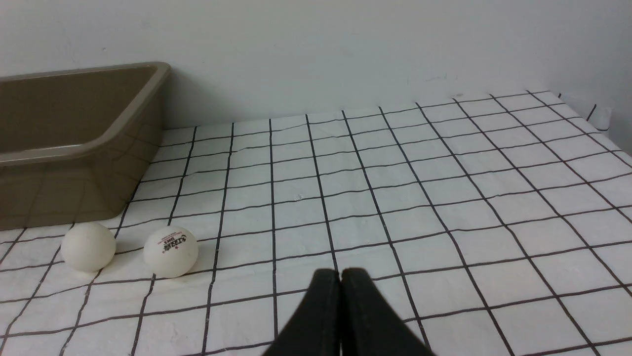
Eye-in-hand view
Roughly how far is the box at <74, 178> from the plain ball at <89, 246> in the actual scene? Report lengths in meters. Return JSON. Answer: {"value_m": 0.072}
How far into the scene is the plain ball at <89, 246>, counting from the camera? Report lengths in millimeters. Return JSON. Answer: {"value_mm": 362}
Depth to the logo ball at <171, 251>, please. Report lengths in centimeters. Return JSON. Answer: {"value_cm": 34.6}
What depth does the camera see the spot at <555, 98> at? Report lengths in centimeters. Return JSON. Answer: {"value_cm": 57.4}
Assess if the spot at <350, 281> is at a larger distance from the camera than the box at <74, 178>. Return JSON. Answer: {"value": false}
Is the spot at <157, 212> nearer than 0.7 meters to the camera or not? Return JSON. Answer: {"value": true}
